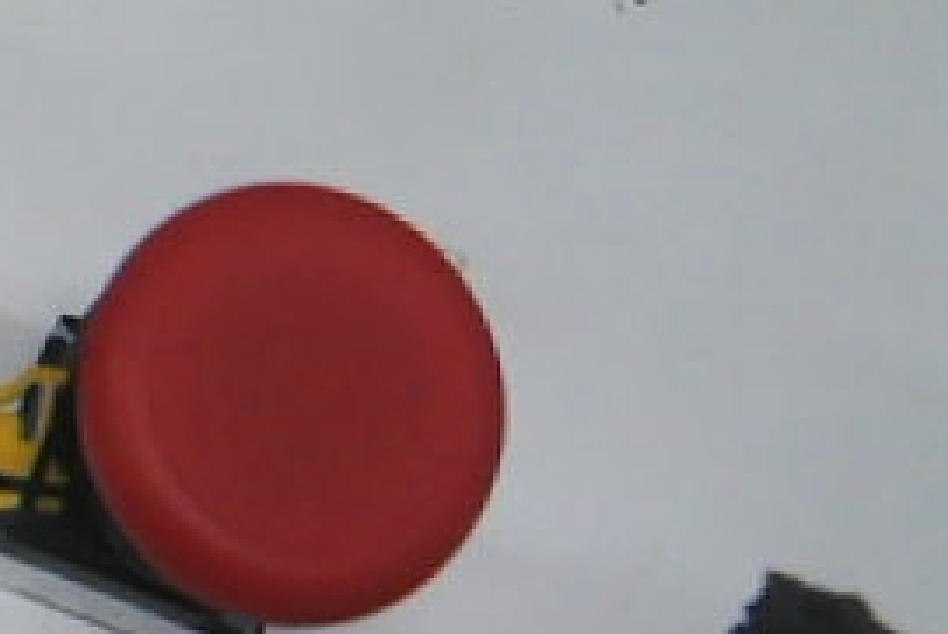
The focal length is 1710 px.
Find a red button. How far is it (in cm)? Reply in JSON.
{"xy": [288, 380], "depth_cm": 14.7}
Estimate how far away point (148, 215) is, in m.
0.226
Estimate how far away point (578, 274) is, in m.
0.240
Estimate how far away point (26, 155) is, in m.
0.224
